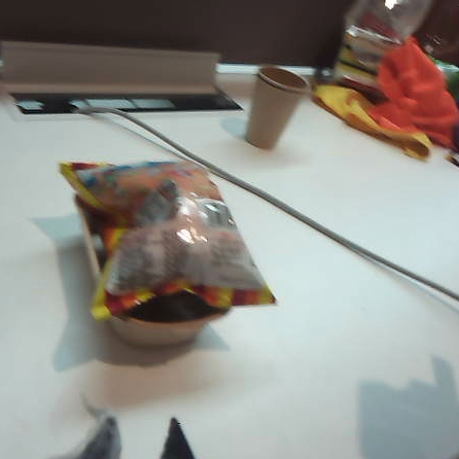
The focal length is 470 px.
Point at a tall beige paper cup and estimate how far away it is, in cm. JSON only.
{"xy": [279, 90], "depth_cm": 64.6}
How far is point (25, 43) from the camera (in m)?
0.65
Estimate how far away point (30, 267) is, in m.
0.42
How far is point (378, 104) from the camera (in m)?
0.91
